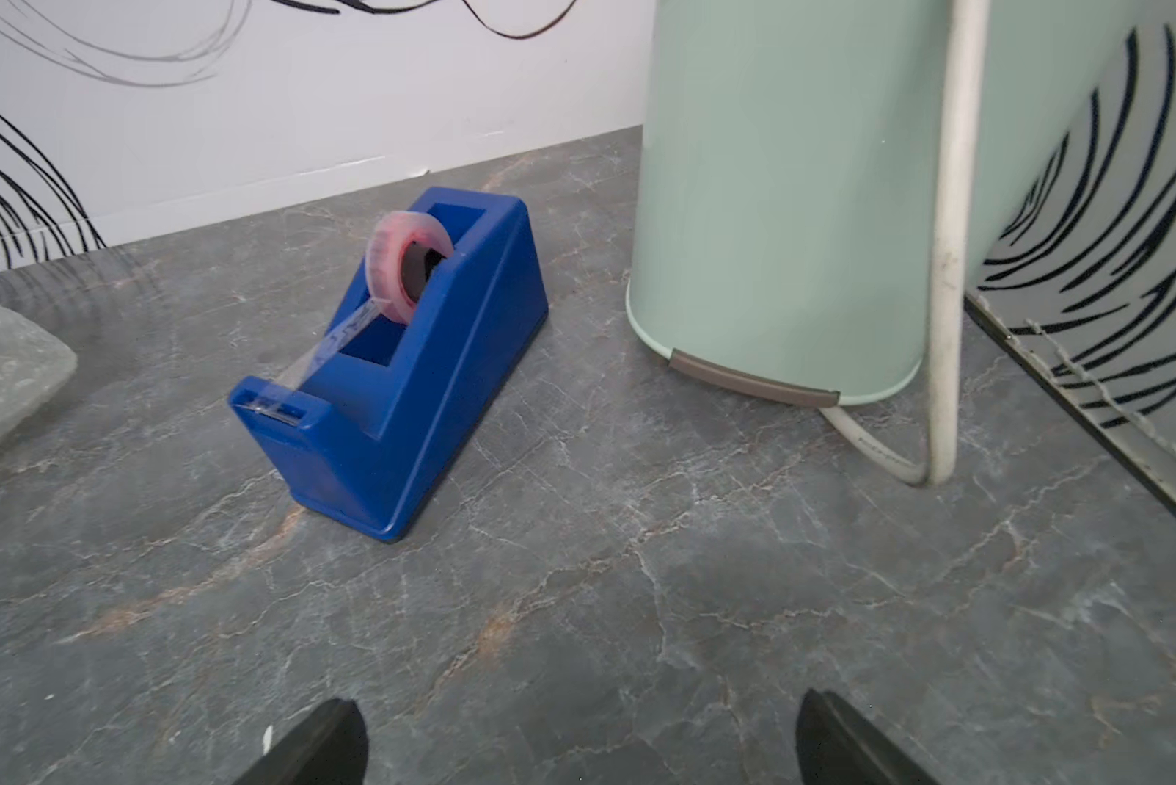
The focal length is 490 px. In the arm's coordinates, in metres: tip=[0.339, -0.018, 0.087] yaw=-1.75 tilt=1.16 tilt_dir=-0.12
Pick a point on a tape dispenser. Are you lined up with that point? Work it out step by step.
Tape dispenser: pixel (392, 365)
Spot straight below the gripper: (610, 782)
Error right in the image ≈ -0.081 m
Error up in the image ≈ 0.127 m
Image right, in the arm's axes = (cos(yaw), sin(yaw)) = (cos(-1.75), sin(-1.75)) = (-0.178, -0.984)
Image up, in the arm's axes = (-sin(yaw), cos(yaw)) = (0.984, -0.178)
Move = error right * image right + error up * image up = -0.081 * (-0.178, -0.984) + 0.127 * (0.984, -0.178) = (0.139, 0.057) m
New position = tip + move = (0.339, -0.018) + (0.139, 0.057) = (0.478, 0.039) m
Length of the move = sqrt(0.139^2 + 0.057^2) = 0.150 m
Lined up (within 0.02 m)? 0.150 >= 0.02, so no
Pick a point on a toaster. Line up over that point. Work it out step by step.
Toaster: pixel (788, 197)
Spot straight below the gripper: (610, 782)
Error right in the image ≈ 0.067 m
Error up in the image ≈ 0.134 m
Image right, in the arm's axes = (cos(yaw), sin(yaw)) = (cos(-1.75), sin(-1.75)) = (-0.178, -0.984)
Image up, in the arm's axes = (-sin(yaw), cos(yaw)) = (0.984, -0.178)
Move = error right * image right + error up * image up = 0.067 * (-0.178, -0.984) + 0.134 * (0.984, -0.178) = (0.120, -0.090) m
New position = tip + move = (0.339, -0.018) + (0.120, -0.090) = (0.459, -0.108) m
Length of the move = sqrt(0.120^2 + (-0.090)^2) = 0.150 m
Lined up before the move (within 0.02 m)? 0.150 >= 0.02, so no
